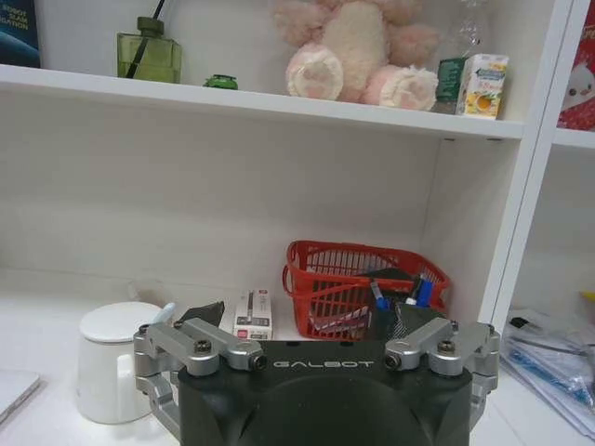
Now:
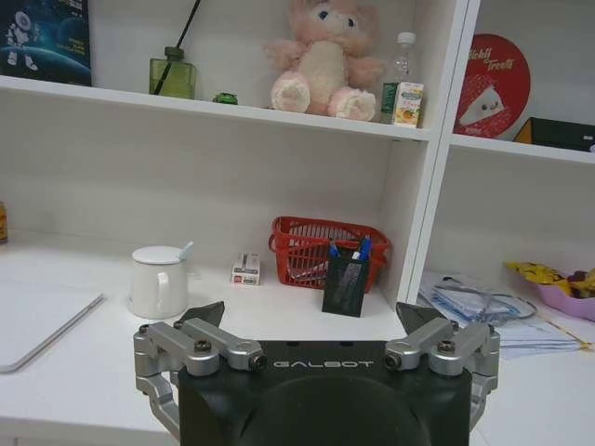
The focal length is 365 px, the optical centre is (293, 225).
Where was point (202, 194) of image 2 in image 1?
[192, 214]
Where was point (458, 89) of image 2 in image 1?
[570, 60]
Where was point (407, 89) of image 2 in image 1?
[485, 65]
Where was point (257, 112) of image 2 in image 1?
[266, 101]
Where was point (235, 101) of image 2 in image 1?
[235, 86]
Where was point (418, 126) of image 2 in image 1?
[500, 118]
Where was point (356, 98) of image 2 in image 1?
[411, 79]
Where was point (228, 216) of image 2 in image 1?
[227, 240]
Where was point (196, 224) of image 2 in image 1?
[186, 252]
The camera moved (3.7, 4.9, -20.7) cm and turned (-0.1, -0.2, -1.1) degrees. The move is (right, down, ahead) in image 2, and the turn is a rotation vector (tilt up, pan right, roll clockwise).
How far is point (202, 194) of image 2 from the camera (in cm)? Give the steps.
In image 1: (192, 214)
Lens distortion: small
With the camera's turn undone = (192, 214) rotated by (0.1, 0.2, 1.1) degrees = (194, 211)
Disparity in y = 211 - 194 = 17 px
Pixels from centre = 211 - 225 = -14 px
Depth = (focal length * move down - pixels from centre * move ahead) / disparity = (365 * 4.9 - (-14) * (-20.7)) / 17 = (1788.5 - 289.8) / 17 = 1498.7 / 17 = 88.2 cm
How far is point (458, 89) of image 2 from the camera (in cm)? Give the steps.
In image 1: (570, 60)
Lens distortion: small
With the camera's turn undone = (570, 60) rotated by (0.1, 0.2, 1.1) degrees = (575, 64)
Disparity in x = 575 - 458 = 117 px
Pixels from centre = 575 - 293 = 282 px
Depth = (focal length * move right - pixels from centre * move ahead) / disparity = (365 * 3.7 - 282 * (-20.7)) / 117 = (1350.5 - (-5837.4)) / 117 = 7187.9 / 117 = 61.4 cm
